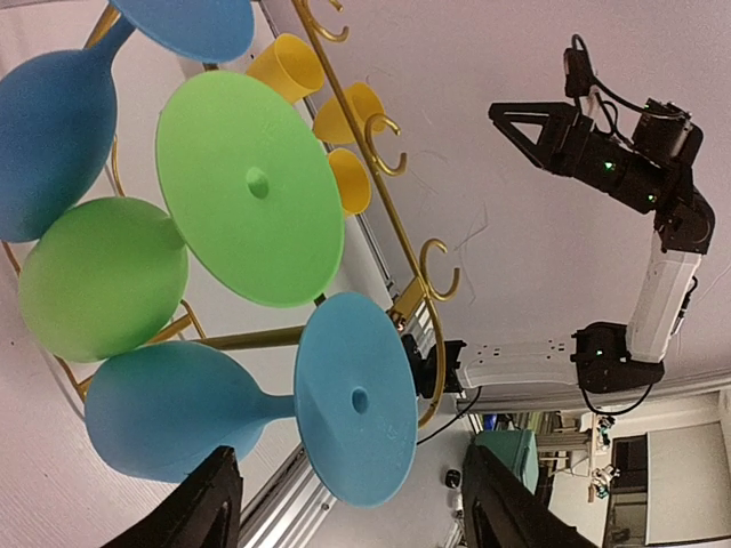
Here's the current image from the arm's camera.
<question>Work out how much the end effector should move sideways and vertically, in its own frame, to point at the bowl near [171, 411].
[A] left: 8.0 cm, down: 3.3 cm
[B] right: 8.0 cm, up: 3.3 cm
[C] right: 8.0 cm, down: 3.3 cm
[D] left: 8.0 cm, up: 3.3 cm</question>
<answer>A</answer>
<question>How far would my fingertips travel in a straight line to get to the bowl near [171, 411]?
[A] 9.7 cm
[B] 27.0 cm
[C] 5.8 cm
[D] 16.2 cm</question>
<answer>A</answer>
